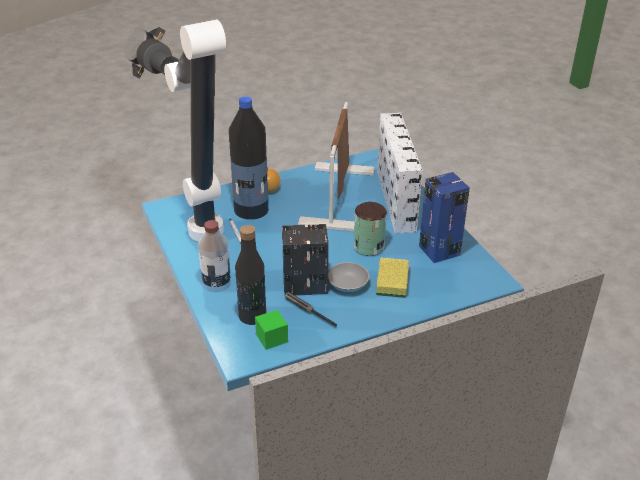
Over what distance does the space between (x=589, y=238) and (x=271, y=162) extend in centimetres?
131.0

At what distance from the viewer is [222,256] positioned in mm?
1767

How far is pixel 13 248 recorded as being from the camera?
295.4 centimetres

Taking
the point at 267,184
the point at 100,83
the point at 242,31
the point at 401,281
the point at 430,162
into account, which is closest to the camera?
the point at 401,281

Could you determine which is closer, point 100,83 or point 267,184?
point 267,184

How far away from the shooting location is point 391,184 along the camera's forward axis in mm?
2005

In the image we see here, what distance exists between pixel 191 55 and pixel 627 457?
1586 millimetres

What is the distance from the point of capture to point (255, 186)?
78.07 inches

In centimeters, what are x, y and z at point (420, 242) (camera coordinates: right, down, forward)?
(23.9, 0.6, 194.2)

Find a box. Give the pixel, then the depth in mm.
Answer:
[399,172], 1890 mm

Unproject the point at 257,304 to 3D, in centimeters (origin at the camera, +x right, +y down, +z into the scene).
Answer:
(-13.1, 13.5, 170.4)

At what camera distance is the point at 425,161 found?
344.5 centimetres

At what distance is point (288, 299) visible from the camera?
5.862 ft

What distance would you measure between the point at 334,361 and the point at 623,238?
1978 millimetres

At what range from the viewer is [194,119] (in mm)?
1730

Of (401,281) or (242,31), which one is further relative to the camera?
(242,31)

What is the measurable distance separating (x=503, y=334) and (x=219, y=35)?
2.601ft

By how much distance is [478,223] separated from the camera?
10.146 ft
